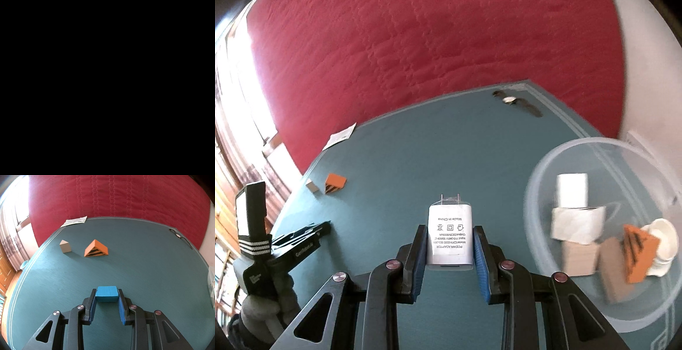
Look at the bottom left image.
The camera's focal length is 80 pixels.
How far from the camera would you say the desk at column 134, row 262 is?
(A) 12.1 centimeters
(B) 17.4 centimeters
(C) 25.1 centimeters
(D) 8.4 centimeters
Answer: (B)
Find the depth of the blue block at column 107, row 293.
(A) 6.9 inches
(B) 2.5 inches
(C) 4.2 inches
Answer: (C)
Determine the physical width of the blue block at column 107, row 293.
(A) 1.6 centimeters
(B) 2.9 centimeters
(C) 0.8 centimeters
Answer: (B)
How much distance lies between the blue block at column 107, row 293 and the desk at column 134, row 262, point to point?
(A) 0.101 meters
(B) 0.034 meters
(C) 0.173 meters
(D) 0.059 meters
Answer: (A)
